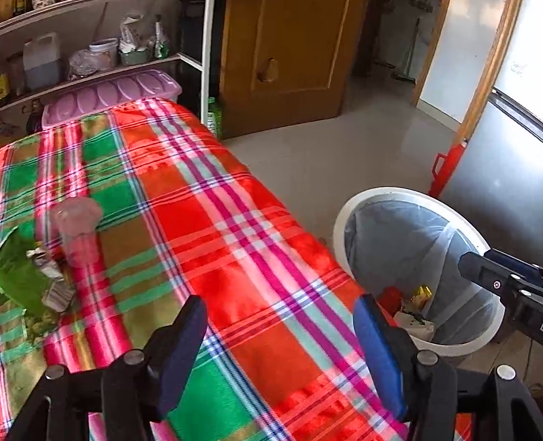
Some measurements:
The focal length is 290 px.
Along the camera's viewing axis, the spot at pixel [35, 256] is 14.0 cm out.
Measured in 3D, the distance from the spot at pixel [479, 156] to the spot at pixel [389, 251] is 45.0 cm.
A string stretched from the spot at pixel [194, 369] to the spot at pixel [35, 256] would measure 12.7 cm.
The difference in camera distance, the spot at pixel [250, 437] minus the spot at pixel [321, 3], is -93.5 cm.
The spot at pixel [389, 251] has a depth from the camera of 41.8 cm.
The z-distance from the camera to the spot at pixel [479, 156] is 59.4 cm.
